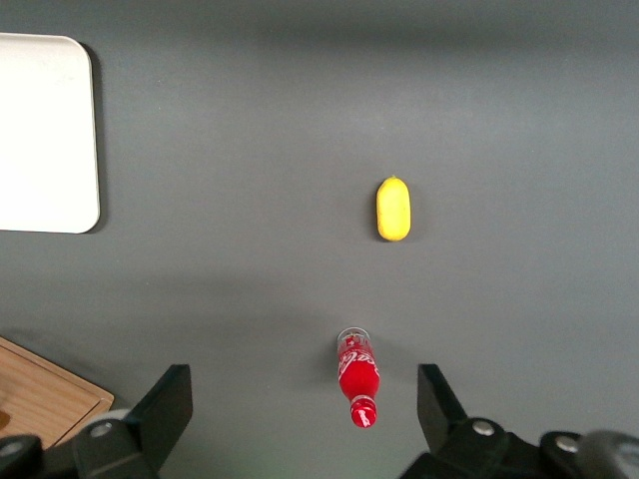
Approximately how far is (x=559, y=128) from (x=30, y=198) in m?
0.77

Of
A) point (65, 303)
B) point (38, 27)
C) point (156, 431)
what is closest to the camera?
point (156, 431)

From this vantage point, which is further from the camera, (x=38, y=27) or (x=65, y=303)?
(x=65, y=303)

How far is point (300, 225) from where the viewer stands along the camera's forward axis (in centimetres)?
56.5

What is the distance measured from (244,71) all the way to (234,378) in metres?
0.46

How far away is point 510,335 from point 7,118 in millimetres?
805

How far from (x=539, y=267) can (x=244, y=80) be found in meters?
0.51

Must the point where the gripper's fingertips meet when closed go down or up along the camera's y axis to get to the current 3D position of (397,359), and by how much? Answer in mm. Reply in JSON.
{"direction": "down", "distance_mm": 135}

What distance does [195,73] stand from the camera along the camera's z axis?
52.7cm

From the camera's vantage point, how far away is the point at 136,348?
23.54 inches

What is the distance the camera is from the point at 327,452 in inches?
24.82

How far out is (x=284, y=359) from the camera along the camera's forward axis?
602mm

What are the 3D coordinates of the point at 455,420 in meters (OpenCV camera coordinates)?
(0.035, 0.049, 0.103)

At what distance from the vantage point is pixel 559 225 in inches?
22.29

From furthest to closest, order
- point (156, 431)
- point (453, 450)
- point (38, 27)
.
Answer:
point (38, 27) > point (156, 431) > point (453, 450)

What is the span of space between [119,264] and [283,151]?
300mm

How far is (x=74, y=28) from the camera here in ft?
1.70

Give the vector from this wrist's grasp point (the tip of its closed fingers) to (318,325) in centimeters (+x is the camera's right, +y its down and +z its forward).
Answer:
(0.0, 7.9, 43.7)

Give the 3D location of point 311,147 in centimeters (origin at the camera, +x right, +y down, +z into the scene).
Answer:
(-1.9, -13.1, 54.5)

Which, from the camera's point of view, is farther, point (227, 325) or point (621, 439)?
point (227, 325)

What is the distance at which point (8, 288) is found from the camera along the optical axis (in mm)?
580

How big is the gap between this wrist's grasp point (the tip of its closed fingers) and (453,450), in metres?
0.08

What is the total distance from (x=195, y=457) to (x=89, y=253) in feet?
1.22

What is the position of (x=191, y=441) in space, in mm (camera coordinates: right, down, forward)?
(-218, 331, 626)

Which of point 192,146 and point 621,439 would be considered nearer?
point 621,439

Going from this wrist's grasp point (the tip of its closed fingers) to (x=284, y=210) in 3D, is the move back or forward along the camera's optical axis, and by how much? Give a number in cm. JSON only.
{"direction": "forward", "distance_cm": 40.6}

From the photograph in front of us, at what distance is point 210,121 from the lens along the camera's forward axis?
0.54 metres
